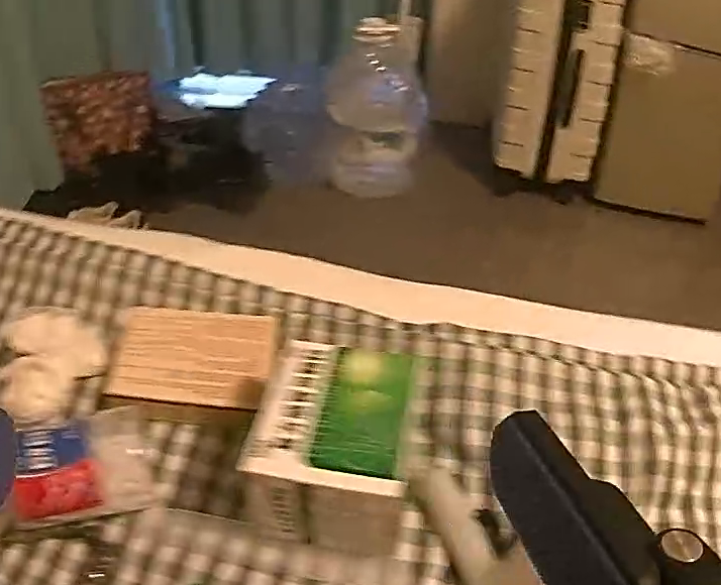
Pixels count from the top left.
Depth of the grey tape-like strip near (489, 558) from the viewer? 31.8 centimetres.
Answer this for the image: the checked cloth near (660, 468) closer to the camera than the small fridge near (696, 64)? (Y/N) Y.
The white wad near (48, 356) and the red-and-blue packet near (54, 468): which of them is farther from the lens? The white wad.
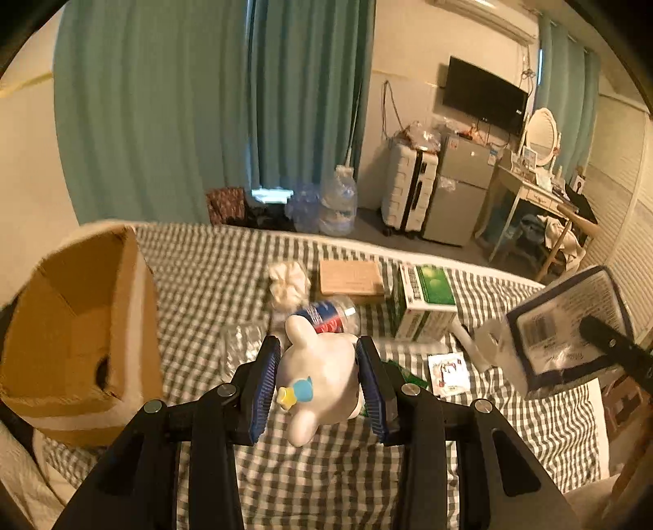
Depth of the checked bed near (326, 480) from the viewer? 21.0 centimetres.
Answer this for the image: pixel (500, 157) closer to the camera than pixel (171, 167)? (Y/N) N.
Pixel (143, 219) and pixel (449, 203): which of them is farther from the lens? Pixel (449, 203).
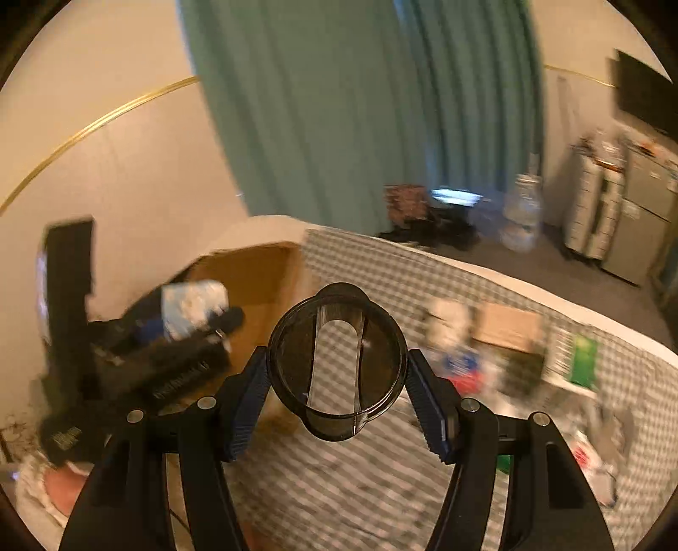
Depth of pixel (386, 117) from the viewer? 132.3 centimetres.
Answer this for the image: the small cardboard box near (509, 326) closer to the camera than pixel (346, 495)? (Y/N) N.
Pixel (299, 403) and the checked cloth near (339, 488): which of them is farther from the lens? The checked cloth near (339, 488).
